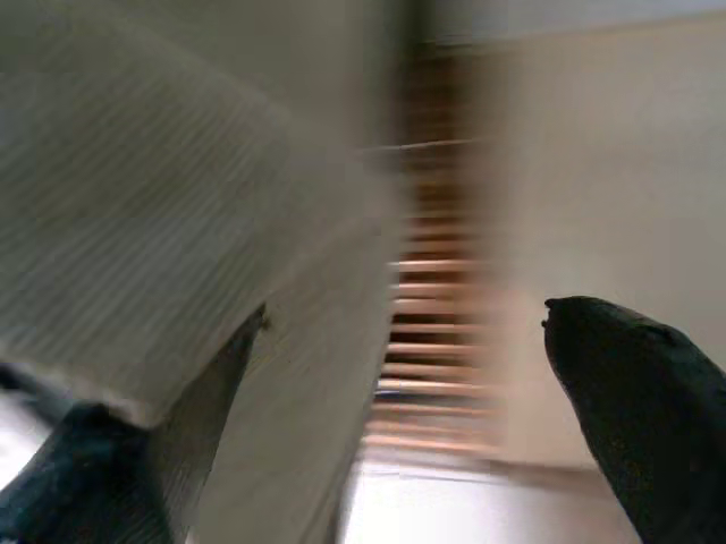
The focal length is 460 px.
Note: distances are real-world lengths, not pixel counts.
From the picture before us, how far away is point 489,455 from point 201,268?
0.866 meters

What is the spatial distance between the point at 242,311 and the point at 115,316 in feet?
0.062

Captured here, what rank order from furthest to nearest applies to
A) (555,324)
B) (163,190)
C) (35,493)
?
(555,324)
(163,190)
(35,493)

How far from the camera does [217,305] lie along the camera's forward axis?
0.072 meters

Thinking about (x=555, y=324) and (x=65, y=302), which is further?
(x=555, y=324)

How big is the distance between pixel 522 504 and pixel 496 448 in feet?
0.396

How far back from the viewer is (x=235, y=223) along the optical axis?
0.080m

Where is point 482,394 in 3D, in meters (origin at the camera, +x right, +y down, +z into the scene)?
(0.205, 0.222, 0.790)

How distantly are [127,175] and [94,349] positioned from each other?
2.8 cm

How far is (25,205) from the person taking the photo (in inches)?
2.56

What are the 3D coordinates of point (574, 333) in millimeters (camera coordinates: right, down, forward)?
(42, 13, 91)

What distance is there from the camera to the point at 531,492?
836 mm

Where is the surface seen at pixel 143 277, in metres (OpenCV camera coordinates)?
(-0.032, 0.001, 0.066)

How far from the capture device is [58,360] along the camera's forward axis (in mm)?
61

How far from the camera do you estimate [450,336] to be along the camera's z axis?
2.569 feet

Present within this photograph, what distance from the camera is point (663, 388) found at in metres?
0.066

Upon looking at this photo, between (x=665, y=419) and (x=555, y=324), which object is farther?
(x=555, y=324)

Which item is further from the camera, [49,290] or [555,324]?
[555,324]

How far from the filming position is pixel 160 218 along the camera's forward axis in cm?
7.3

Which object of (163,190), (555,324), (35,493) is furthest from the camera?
(555,324)

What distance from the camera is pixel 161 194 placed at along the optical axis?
2.91 inches
